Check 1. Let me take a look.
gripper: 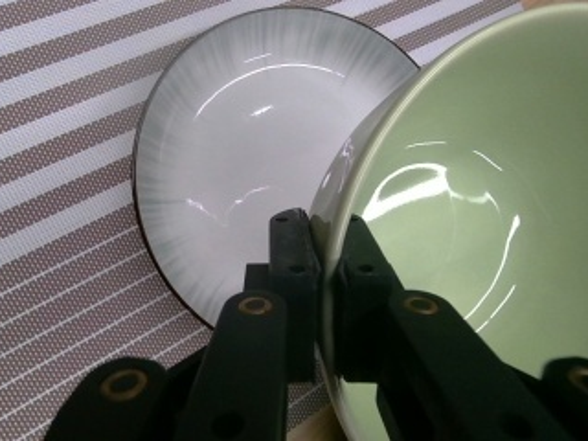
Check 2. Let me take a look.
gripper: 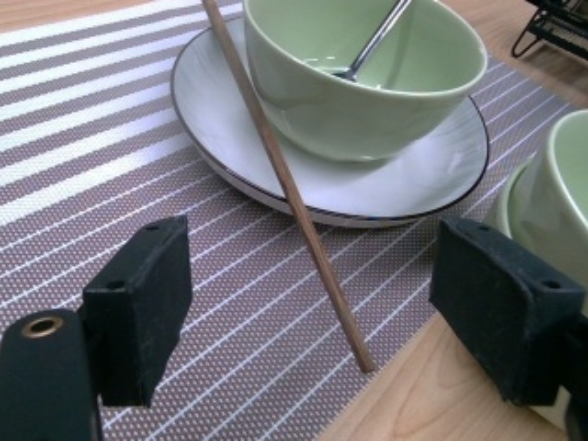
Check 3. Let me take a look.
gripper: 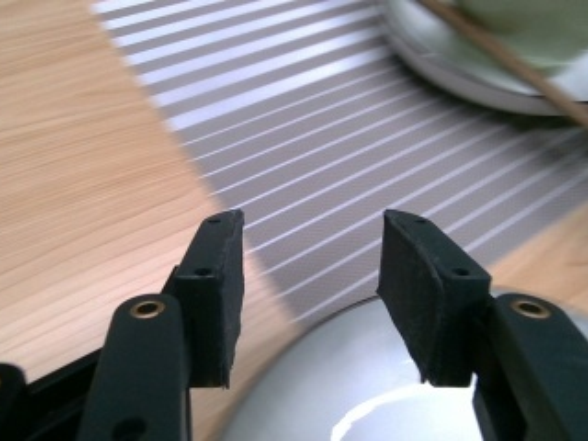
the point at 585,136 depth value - 25.3 cm
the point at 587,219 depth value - 21.6 cm
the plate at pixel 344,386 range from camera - 15.2 cm
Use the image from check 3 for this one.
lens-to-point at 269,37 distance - 28.1 cm
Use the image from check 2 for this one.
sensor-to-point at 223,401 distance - 14.8 cm
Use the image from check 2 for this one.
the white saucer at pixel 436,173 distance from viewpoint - 23.2 cm
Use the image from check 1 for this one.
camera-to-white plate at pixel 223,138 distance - 21.4 cm
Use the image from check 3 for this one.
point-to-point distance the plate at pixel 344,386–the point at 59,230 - 14.6 cm
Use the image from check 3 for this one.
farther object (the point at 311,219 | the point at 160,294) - the point at 311,219
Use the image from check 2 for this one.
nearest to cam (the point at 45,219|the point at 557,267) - the point at 557,267
